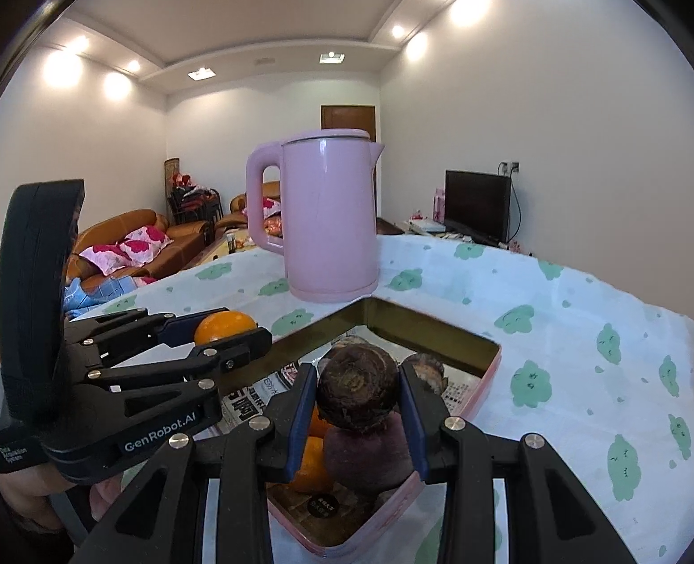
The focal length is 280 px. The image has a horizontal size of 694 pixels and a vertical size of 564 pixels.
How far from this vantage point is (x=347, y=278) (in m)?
0.366

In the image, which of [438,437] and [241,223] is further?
[241,223]

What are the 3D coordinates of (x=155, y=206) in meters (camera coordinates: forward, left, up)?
(3.262, 2.849, 1.178)

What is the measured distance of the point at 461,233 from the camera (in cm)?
197.1

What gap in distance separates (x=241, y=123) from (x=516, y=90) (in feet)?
12.458

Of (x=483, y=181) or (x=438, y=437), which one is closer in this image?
(x=438, y=437)

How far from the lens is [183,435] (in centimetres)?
6.2

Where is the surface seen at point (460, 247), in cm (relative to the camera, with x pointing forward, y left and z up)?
(40.6, -17.9, 5.6)

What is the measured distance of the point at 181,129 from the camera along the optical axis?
335.2cm

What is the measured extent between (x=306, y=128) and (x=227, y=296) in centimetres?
421.1

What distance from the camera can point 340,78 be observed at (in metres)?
3.556

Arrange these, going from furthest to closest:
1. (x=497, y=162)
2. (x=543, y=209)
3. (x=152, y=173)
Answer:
(x=152, y=173) → (x=497, y=162) → (x=543, y=209)

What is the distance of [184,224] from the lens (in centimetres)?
332.7

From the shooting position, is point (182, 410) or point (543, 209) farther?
point (543, 209)

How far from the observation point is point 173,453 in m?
0.054

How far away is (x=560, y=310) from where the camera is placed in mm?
285

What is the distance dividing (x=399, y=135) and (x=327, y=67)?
1786mm

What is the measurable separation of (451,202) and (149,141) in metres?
4.156

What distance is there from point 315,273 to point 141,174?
13.245 ft

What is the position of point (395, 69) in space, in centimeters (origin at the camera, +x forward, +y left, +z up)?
(296.4, -64.2, 301.8)

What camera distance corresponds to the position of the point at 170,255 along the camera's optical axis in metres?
2.166

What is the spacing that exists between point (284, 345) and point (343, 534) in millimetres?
156

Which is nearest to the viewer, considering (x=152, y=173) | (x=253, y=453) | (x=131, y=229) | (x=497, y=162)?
(x=253, y=453)
